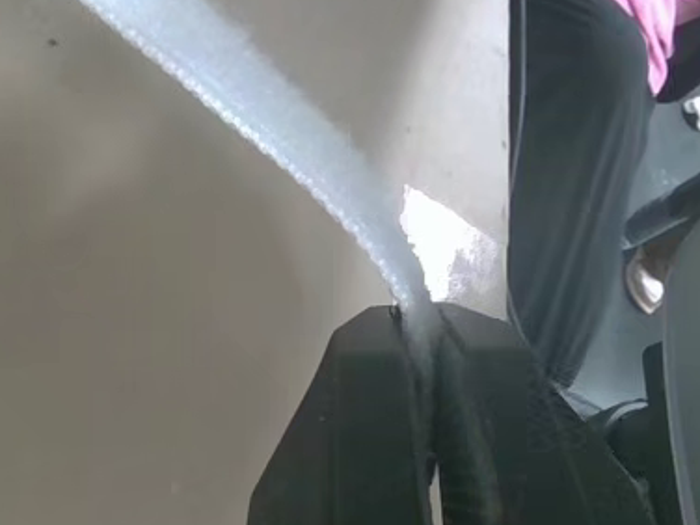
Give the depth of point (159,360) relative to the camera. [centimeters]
About 11.2 centimeters.
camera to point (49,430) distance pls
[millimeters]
About 97 millimeters.
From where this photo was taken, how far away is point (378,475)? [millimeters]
About 64 millimeters.
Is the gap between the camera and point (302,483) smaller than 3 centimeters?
No.
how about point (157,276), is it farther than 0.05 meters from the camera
Yes.
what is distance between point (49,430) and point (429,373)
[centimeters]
About 5.2 centimeters.
